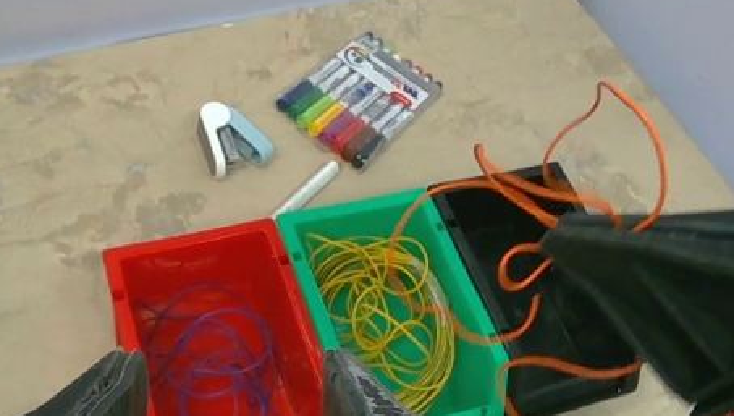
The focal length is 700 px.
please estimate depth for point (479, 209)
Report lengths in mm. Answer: 580 millimetres
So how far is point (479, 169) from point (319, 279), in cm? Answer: 22.3 centimetres
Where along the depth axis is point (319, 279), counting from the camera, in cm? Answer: 50.9 centimetres
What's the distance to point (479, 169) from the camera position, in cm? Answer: 66.3 centimetres
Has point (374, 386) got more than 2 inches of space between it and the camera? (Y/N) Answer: Y
